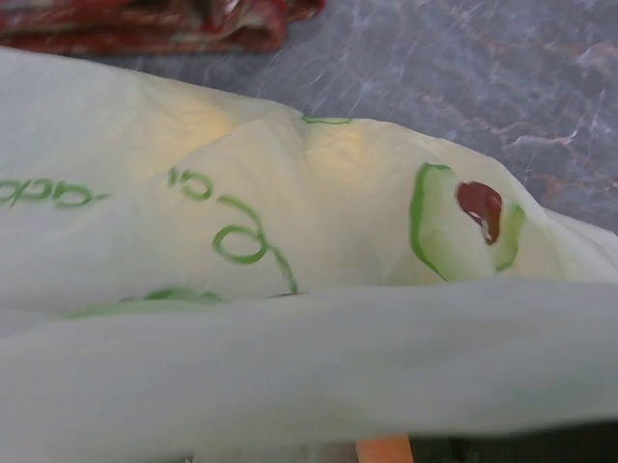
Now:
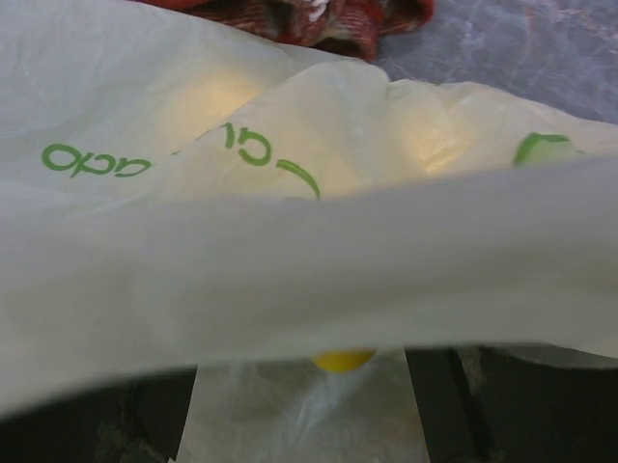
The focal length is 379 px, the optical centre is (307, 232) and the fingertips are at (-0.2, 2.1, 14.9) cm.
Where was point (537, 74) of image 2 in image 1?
[412, 46]
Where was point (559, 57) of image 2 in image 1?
[426, 32]
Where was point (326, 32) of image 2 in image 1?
[242, 20]
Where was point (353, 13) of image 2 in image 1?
[263, 3]
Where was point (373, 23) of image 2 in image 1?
[280, 11]
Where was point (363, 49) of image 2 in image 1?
[273, 35]
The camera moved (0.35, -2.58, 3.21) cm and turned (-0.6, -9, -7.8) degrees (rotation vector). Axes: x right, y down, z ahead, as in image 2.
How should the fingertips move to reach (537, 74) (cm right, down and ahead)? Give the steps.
Match in image 1: (412, 46)
Lens distortion: small
With the camera's turn undone = (412, 46) rotated by (0.6, 9, 7.8) degrees = (507, 50)
Disparity in x = 507 − 537 = -30 px
Pixels from centre = 507 − 307 = 200 px
Depth = (focal length × move right − pixels from centre × move ahead) / disparity = (379 × 0.35 − 200 × 3.21) / (-30) = (132.65 − 642) / (-30) = -509.35 / (-30) = 17.0 cm
Right of the camera ≈ 10.5 cm
Down from the camera ≈ -7.2 cm
Offset = (right, down, depth) − fingertips = (10.5, -7.2, 17.0) − (-0.2, 2.1, 14.9) = (10.7, -9.3, 2.1) cm
Would closing now pinch that exact spot? no
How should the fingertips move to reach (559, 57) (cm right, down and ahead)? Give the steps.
Match in image 1: (426, 32)
Lens distortion: small
With the camera's turn undone = (426, 32) rotated by (0.6, 9, 7.8) degrees = (525, 36)
Disparity in x = 525 − 559 = -34 px
Pixels from centre = 525 − 307 = 218 px
Depth = (focal length × move right − pixels from centre × move ahead) / disparity = (379 × 0.35 − 218 × 3.21) / (-34) = (132.65 − 699.78) / (-34) = -567.13 / (-34) = 16.7 cm
Right of the camera ≈ 11.3 cm
Down from the camera ≈ -7.8 cm
Offset = (right, down, depth) − fingertips = (11.3, -7.8, 16.7) − (-0.2, 2.1, 14.9) = (11.5, -9.9, 1.8) cm
Would closing now pinch that exact spot? no
